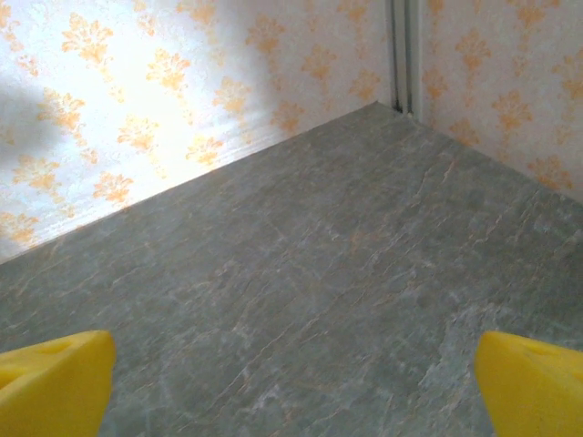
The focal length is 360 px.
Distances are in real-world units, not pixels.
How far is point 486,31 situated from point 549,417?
1.571 feet

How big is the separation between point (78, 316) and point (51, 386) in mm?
381

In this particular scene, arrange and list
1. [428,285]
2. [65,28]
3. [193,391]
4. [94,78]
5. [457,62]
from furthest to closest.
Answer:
1. [457,62]
2. [94,78]
3. [65,28]
4. [428,285]
5. [193,391]

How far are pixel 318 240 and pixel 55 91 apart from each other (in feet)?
1.220

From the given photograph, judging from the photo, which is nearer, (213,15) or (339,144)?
(213,15)

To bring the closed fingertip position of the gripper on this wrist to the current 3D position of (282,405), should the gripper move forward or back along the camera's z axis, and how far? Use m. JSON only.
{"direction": "forward", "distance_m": 0.177}

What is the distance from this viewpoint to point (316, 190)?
0.465 meters

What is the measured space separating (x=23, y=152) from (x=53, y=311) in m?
0.212

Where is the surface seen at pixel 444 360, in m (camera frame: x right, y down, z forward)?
(0.113, 0.110, 0.269)

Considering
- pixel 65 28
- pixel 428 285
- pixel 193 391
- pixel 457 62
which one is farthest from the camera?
pixel 457 62

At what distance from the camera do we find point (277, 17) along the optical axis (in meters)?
0.488

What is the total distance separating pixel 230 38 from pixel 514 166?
420 mm

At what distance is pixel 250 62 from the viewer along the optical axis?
506mm

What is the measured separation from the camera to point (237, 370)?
0.300 m

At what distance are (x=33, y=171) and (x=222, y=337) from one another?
361 mm

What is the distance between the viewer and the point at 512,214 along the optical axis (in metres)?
0.361

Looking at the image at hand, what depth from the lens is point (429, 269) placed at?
0.333 metres

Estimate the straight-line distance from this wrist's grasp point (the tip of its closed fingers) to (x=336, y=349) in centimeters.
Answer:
21.8

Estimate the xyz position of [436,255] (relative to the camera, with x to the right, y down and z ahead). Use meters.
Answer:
(0.137, 0.039, 0.344)

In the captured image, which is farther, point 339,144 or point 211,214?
point 339,144

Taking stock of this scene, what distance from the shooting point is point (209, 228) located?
455 mm

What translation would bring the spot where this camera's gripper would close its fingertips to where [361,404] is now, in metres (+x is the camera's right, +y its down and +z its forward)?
(0.048, 0.103, 0.165)

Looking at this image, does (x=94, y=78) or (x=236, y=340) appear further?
(x=94, y=78)

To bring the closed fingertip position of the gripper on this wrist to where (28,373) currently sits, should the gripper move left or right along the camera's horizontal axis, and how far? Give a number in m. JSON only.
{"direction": "left", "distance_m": 0.053}

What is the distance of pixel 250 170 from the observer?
54.1cm

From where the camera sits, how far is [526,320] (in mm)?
276

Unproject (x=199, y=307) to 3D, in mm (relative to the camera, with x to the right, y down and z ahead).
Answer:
(-97, 93, 362)
